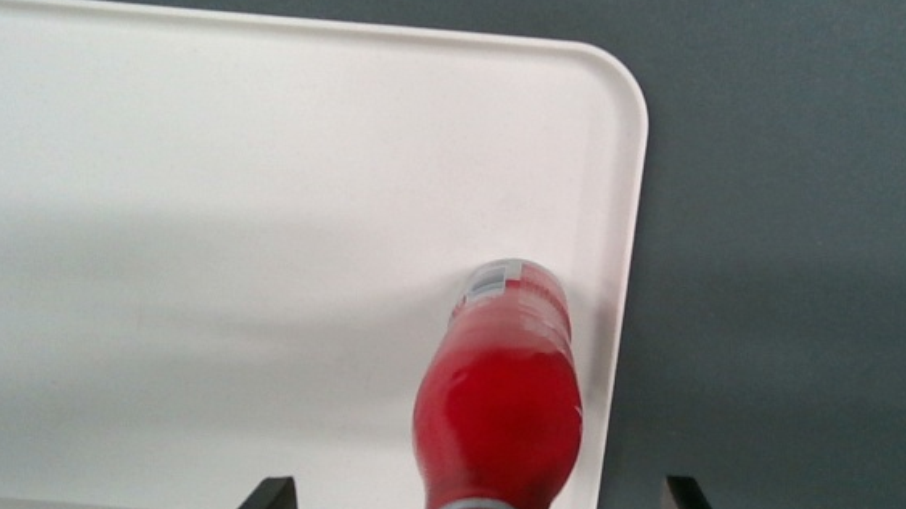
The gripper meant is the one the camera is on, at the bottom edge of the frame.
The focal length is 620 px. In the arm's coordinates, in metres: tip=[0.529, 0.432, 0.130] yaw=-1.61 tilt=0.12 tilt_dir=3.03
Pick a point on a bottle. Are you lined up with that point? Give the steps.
Bottle: at (496, 419)
Where the gripper would land: (474, 489)
Offset right in the picture ≈ 0.005 m
Offset up in the picture ≈ 0.014 m
Picture right, in the arm's axes = (cos(yaw), sin(yaw)) = (cos(-1.61), sin(-1.61)) = (-0.039, -0.999)
Picture up, in the arm's axes = (-sin(yaw), cos(yaw)) = (0.999, -0.039)
Move = offset right × picture right + offset up × picture up = 0.005 × (-0.039, -0.999) + 0.014 × (0.999, -0.039) = (0.014, -0.006) m
Goal = tip + move = (0.529, 0.432) + (0.014, -0.006) = (0.543, 0.426) m
Distance to move = √(0.014² + (-0.006)²) = 0.015 m
Lined up (within 0.02 m)? 0.015 < 0.02, so yes
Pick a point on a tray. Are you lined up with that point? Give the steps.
Tray: at (245, 206)
Where the gripper would land: (474, 489)
Offset right in the picture ≈ -0.115 m
Offset up in the picture ≈ 0.054 m
Picture right, in the arm's axes = (cos(yaw), sin(yaw)) = (cos(-1.61), sin(-1.61)) = (-0.039, -0.999)
Picture up, in the arm's axes = (-sin(yaw), cos(yaw)) = (0.999, -0.039)
Move = offset right × picture right + offset up × picture up = -0.115 × (-0.039, -0.999) + 0.054 × (0.999, -0.039) = (0.058, 0.113) m
Goal = tip + move = (0.529, 0.432) + (0.058, 0.113) = (0.587, 0.545) m
Distance to move = √(0.058² + 0.113²) = 0.127 m
Lined up (within 0.02 m)? 0.127 ≥ 0.02, so no
